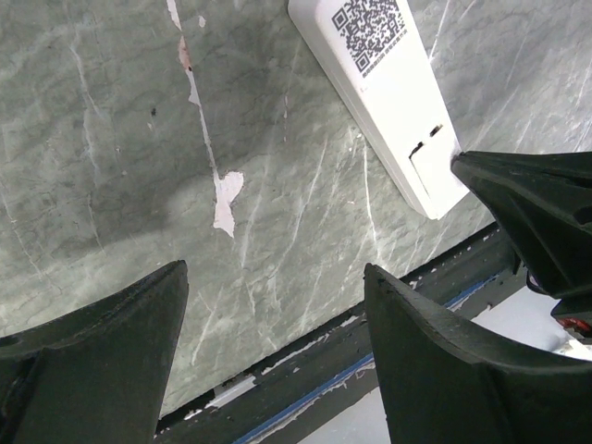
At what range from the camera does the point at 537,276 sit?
18.9 centimetres

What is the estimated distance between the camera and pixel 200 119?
15.0 centimetres

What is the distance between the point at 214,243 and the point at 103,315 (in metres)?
0.093

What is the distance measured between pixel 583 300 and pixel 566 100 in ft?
0.633

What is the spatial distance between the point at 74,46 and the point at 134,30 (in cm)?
1.8

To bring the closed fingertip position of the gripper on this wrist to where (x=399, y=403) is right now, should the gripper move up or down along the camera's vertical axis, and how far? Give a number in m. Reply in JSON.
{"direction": "down", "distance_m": 0.028}

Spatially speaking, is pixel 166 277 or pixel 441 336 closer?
pixel 441 336

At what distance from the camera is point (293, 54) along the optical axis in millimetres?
157

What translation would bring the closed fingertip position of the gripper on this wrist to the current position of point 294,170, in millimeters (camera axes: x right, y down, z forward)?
(7, -42, 38)

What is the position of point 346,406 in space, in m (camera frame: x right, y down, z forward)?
(0.043, 0.160, 0.344)

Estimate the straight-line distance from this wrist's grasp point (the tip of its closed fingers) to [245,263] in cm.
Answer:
5.4

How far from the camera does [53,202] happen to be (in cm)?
13.6

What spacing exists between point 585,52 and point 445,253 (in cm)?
16.8

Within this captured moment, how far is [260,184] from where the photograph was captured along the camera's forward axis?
180 millimetres

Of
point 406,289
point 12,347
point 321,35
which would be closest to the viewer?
point 12,347

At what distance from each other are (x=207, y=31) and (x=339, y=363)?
0.822 ft

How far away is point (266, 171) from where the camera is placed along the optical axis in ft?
0.586

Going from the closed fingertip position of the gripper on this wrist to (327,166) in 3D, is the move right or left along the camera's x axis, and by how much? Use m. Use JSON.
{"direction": "right", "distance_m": 0.024}

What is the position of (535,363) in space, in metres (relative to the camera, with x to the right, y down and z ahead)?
(0.037, 0.022, 0.062)

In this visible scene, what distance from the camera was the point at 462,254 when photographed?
32.7 cm

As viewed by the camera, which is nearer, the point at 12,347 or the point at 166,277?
the point at 12,347

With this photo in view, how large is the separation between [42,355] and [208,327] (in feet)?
0.493

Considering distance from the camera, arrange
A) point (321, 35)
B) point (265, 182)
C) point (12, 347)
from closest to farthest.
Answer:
point (12, 347), point (321, 35), point (265, 182)

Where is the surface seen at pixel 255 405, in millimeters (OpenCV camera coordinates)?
(-28, 126, 272)

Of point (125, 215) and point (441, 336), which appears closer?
point (441, 336)

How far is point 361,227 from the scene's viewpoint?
0.236 meters

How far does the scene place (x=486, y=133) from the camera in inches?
10.16
